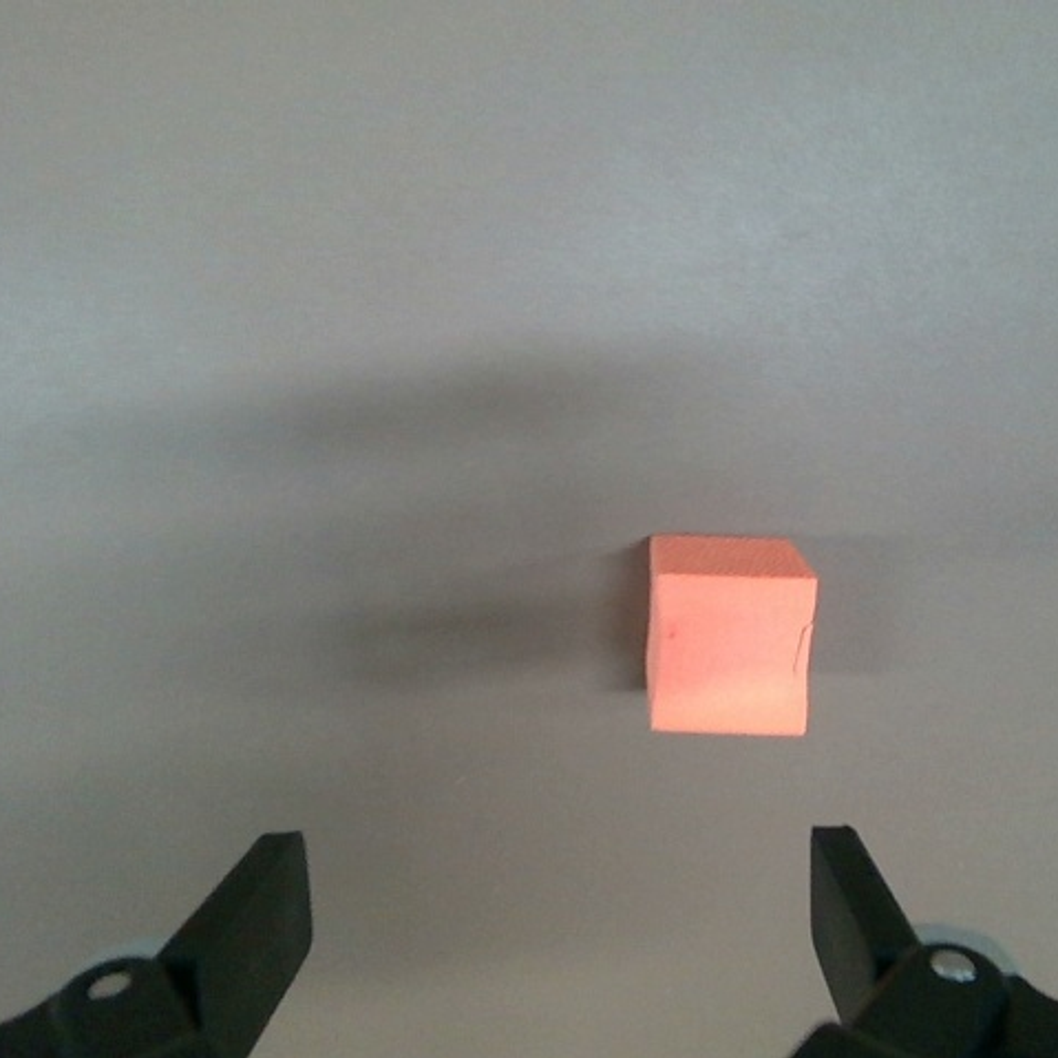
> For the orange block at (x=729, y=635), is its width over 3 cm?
yes
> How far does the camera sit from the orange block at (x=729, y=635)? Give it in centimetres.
32.3
